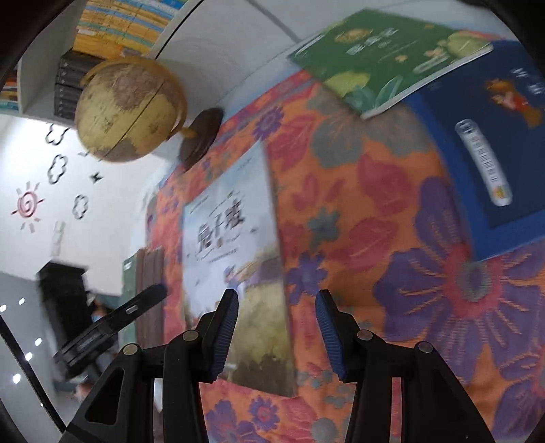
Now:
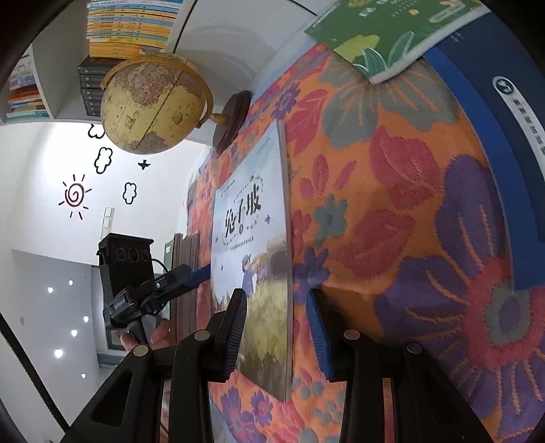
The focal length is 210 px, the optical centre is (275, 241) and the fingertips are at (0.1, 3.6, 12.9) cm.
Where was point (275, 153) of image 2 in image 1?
[258, 170]
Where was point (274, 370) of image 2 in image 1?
[276, 369]
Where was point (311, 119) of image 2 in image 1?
[298, 141]
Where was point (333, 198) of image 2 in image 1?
[325, 209]
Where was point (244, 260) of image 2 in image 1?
[226, 271]
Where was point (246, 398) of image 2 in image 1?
[242, 407]
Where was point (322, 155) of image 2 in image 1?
[312, 174]
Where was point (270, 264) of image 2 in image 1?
[260, 271]
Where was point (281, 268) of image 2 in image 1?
[272, 274]
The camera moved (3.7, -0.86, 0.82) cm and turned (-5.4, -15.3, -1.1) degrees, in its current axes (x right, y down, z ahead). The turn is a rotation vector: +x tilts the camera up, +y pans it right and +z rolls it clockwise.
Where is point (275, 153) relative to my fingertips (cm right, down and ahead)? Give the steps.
Match in image 1: (258, 170)
Lens distortion: small
Without the rotation = (258, 170) rotated by (5.4, 15.3, 1.1) degrees = (317, 146)
Disparity in x = 317 − 275 = 42 px
Pixels from centre = 317 − 275 = 42 px
Depth = (focal length × move right − pixels from centre × move ahead) / disparity = (210 × 3.7 − 42 × 0.82) / 42 = (777 − 34.44) / 42 = 742.56 / 42 = 17.7 cm
Right of the camera ≈ 0.0 cm
Down from the camera ≈ -8.0 cm
From the fingertips = (right, down, depth) − fingertips = (0.0, -8.0, 17.7) − (0.1, 3.6, 12.9) = (-0.1, -11.6, 4.8) cm
Between the fingers? no
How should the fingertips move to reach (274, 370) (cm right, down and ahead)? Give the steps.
Match in image 1: (276, 369)
Lens distortion: significant, but it mostly cancels in the depth
Without the rotation = (276, 369) rotated by (5.4, 15.3, 1.1) degrees = (330, 348)
Disparity in x = 330 − 274 = 56 px
Pixels from centre = 330 − 275 = 55 px
Depth = (focal length × move right − pixels from centre × move ahead) / disparity = (210 × 3.7 − 55 × 0.82) / 56 = (777 − 45.1) / 56 = 731.9 / 56 = 13.1 cm
Right of the camera ≈ 0.0 cm
Down from the camera ≈ 9.3 cm
From the fingertips = (right, down, depth) − fingertips = (0.0, 9.3, 13.1) − (0.1, 3.6, 12.9) = (-0.1, 5.7, 0.2) cm
Between the fingers? no
